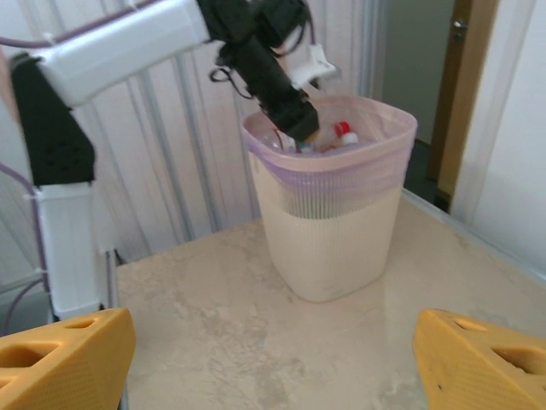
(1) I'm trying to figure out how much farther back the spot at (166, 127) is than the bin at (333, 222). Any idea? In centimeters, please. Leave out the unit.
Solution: 23.1
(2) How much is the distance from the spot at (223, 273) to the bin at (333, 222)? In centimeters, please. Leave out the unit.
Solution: 30.4
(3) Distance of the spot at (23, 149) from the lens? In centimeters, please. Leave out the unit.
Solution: 63.7
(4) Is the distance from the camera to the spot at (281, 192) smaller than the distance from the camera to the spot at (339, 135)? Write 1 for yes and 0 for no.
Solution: 1
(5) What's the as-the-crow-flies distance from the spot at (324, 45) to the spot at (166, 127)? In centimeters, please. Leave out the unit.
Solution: 41.3
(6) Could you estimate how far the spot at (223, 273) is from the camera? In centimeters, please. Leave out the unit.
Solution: 70.1
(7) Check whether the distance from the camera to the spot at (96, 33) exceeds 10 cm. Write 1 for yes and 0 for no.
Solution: 1
